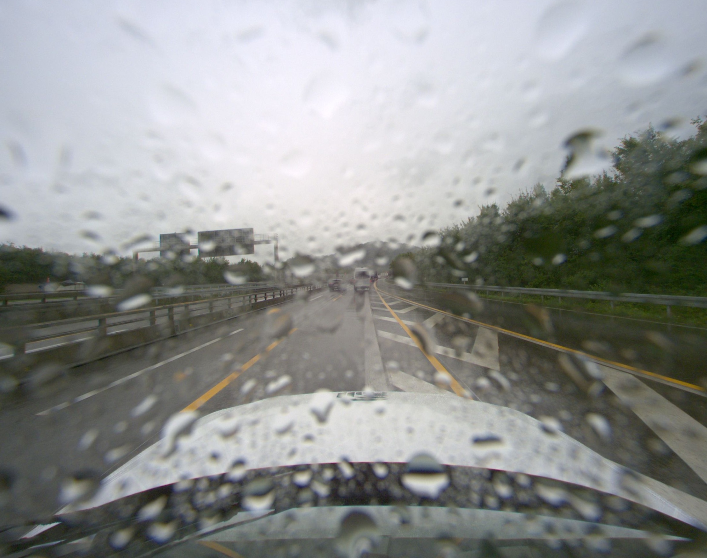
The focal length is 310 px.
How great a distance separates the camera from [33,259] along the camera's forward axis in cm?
3847

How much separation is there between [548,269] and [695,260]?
30.3 feet

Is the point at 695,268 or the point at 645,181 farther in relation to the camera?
the point at 645,181

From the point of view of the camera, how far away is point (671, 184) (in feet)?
47.4

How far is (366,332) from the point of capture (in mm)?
8393

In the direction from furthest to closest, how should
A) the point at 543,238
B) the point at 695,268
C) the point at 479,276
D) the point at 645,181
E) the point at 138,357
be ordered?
the point at 479,276
the point at 543,238
the point at 645,181
the point at 695,268
the point at 138,357

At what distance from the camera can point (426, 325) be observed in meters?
9.74

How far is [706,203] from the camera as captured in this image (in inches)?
466

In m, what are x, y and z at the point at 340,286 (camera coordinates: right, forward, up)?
(-1.45, 34.63, -0.80)

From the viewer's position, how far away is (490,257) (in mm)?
27953

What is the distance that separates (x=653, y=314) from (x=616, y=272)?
5.74 m

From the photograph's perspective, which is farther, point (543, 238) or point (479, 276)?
point (479, 276)

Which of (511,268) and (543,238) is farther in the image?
(511,268)

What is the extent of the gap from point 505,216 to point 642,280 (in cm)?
1140

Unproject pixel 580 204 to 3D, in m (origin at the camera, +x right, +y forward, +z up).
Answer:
(13.22, 17.70, 4.26)

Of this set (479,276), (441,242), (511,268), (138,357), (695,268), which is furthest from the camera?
(441,242)

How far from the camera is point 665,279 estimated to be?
43.4 feet

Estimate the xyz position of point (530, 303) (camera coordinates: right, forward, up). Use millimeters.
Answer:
(9549, 16536, -1307)

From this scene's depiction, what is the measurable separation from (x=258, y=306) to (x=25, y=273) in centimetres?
4007

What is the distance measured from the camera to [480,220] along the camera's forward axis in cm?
2850

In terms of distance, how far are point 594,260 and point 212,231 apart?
49.6 meters

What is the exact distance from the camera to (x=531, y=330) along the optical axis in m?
8.39

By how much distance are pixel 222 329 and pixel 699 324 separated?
15.0 m
